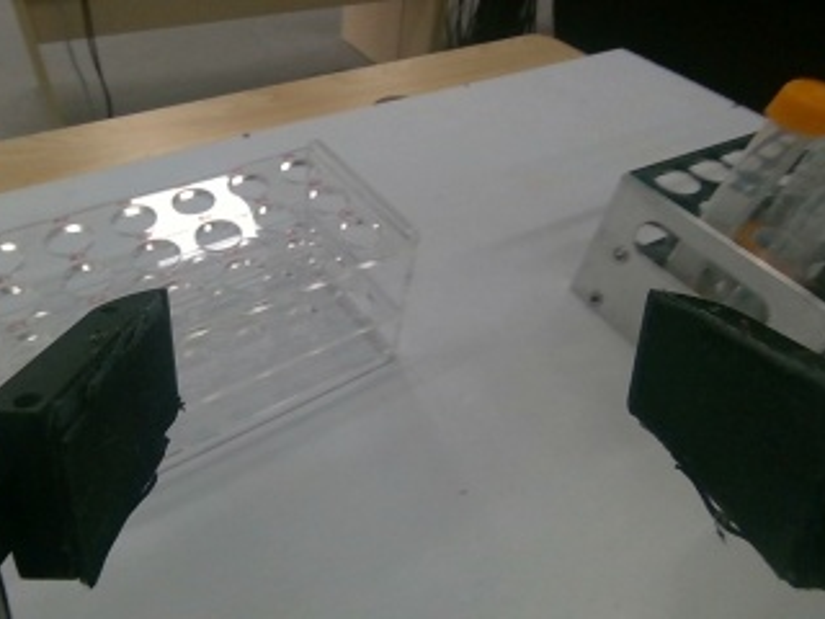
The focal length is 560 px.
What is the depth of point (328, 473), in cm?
22.3
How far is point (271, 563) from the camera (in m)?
0.198
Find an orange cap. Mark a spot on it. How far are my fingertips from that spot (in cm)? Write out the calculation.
Where the fingertips would meet: at (394, 319), depth ≈ 11.2 cm
Orange cap: at (810, 107), depth ≈ 19.0 cm
Ahead = object depth − fingertip depth = 19.0 − 11.2 = 7.8 cm
Right of the fingertips ≈ 15.0 cm
Down from the fingertips ≈ -7.1 cm
Total distance = √(ahead² + right² + down²) = √(7.8² + 15.0² + (-7.1)²) = 18.3 cm
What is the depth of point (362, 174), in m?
0.371
